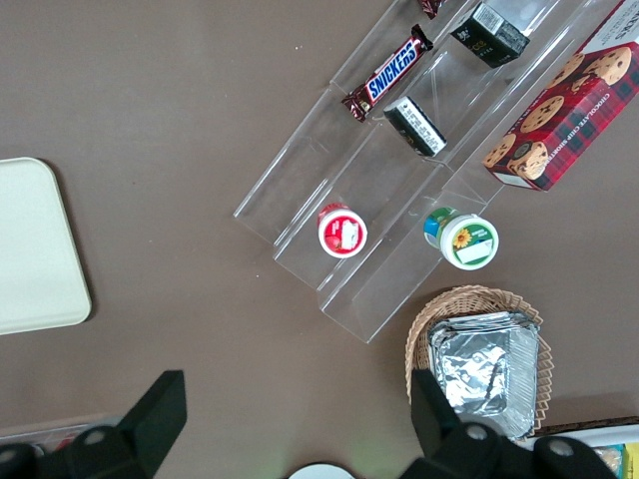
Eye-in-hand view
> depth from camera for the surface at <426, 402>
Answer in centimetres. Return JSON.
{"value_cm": 11.8}
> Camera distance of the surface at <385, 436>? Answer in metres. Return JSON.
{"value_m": 0.696}
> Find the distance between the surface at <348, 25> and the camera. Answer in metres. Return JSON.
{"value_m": 0.547}
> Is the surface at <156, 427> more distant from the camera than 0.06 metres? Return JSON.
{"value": true}
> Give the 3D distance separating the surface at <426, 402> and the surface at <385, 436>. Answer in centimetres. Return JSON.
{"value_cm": 65.5}
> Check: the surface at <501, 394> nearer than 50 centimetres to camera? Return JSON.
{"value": false}
